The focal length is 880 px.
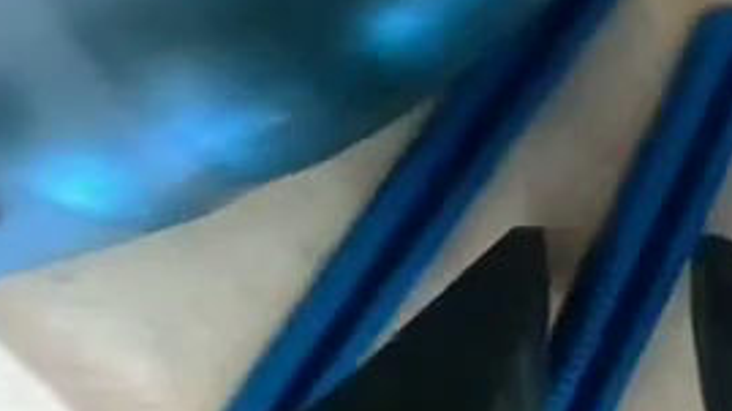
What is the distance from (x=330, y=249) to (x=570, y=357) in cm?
3.3

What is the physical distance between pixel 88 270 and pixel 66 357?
0.039 feet

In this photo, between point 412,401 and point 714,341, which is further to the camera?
point 714,341

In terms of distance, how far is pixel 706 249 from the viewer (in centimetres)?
9.5

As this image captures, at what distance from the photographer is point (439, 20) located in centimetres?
7.1

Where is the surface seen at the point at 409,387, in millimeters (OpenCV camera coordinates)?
(4, 14, 69)

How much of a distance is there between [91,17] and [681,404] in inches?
3.22

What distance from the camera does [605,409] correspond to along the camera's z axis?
0.362ft

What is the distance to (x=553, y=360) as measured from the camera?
0.362 feet

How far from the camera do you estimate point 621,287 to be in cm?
10.7

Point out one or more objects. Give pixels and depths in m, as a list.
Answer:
- grey bottle (126, 25): 0.074 m

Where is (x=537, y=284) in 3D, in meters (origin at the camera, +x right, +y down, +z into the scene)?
(0.018, 0.008, 0.090)

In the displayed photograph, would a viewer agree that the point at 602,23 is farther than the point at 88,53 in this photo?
Yes

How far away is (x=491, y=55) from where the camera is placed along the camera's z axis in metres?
0.106

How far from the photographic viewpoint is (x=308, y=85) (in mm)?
74

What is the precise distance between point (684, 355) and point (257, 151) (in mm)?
62

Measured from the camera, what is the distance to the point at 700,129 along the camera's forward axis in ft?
0.335
